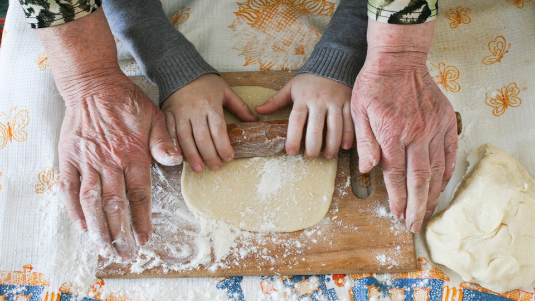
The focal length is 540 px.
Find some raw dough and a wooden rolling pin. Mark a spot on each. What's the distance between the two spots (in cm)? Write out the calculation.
Raw dough: pixel (262, 185), depth ≈ 60.9 cm
Wooden rolling pin: pixel (268, 137), depth ≈ 59.6 cm
Gap in the image plane ≈ 5.4 cm
Depth gap = 60.9 − 59.6 = 1.3 cm
Total distance = √(gap in the image plane² + depth gap²) = √(5.4² + 1.3²) = 5.6 cm
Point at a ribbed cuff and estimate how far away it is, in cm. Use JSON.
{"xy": [334, 64], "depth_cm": 62.0}
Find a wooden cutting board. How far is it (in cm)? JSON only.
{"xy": [299, 249], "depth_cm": 59.7}
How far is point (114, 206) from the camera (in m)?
0.530
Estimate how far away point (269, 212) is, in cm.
60.2
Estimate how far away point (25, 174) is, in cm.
65.8
